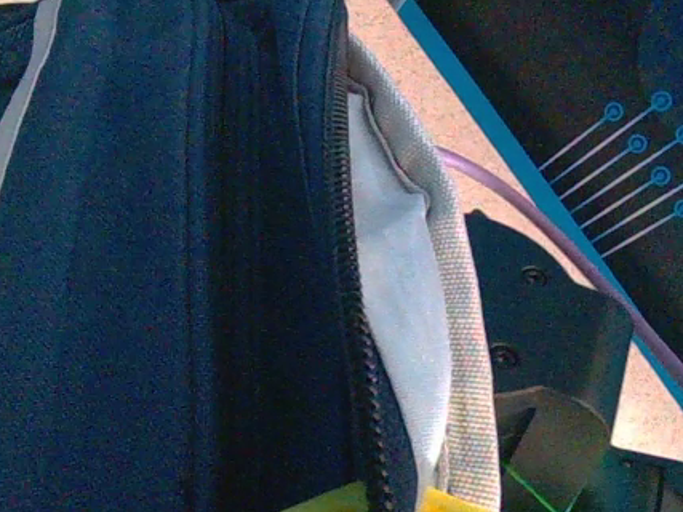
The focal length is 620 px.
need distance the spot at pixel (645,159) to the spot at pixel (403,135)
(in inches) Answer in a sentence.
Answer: A string stretched from the spot at pixel (645,159) to the spot at pixel (403,135) would measure 21.0 inches.
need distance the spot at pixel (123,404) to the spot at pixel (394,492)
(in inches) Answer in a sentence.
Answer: A string stretched from the spot at pixel (123,404) to the spot at pixel (394,492) would measure 2.1 inches.
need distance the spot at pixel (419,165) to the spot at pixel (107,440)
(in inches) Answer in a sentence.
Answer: A string stretched from the spot at pixel (419,165) to the spot at pixel (107,440) would measure 2.7 inches.
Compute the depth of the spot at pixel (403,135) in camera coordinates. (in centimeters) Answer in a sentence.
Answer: Looking through the camera, the spot at pixel (403,135) is about 11.0 centimeters away.
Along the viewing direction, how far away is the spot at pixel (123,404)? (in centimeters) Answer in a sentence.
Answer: The spot at pixel (123,404) lies at roughly 10.3 centimeters from the camera.
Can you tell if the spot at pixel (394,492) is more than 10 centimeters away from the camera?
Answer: no
